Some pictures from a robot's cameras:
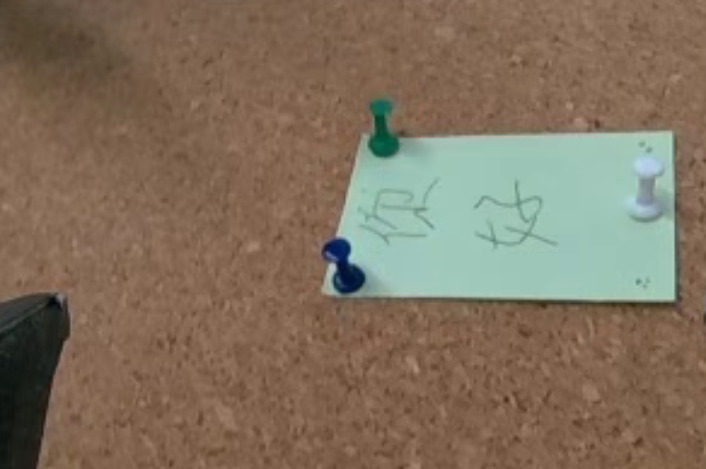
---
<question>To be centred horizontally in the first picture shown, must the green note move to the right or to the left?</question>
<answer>left</answer>
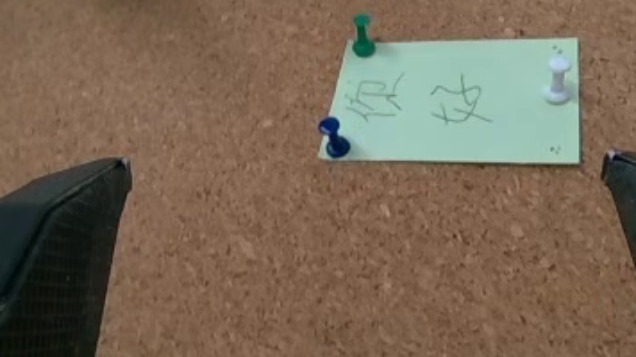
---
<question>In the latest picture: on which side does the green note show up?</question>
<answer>right</answer>
